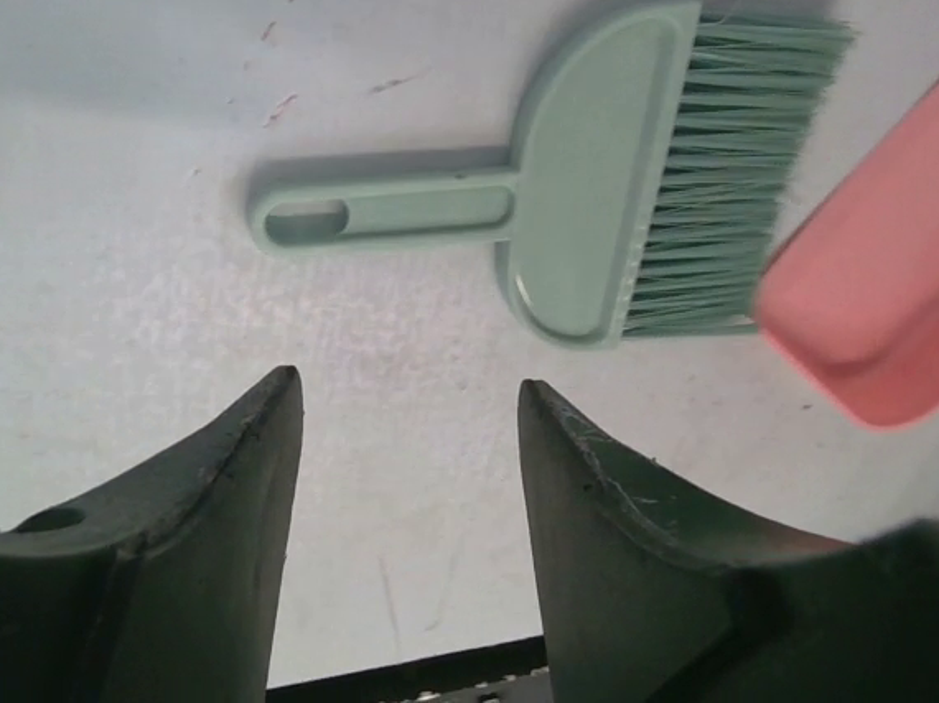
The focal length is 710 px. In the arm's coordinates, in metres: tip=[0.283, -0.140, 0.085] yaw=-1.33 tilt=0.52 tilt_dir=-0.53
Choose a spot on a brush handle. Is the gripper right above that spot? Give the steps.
Brush handle: at (384, 213)
Spot straight below the gripper: (318, 253)
Gap right in the picture ≈ 0.021 m
Gap up in the picture ≈ 0.009 m
Picture right, in the arm's axes = (cos(yaw), sin(yaw)) = (cos(-1.33), sin(-1.33)) = (0.238, -0.971)
Picture up, in the arm's axes = (-sin(yaw), cos(yaw)) = (0.971, 0.238)
Move = gap right × picture right + gap up × picture up = 0.021 × (0.238, -0.971) + 0.009 × (0.971, 0.238) = (0.014, -0.018) m
Target = tip + move = (0.283, -0.140) + (0.014, -0.018) = (0.297, -0.158) m
Distance to move = √(0.014² + (-0.018)²) = 0.023 m
Lined up (within 0.02 m)? 0.023 ≥ 0.02, so no
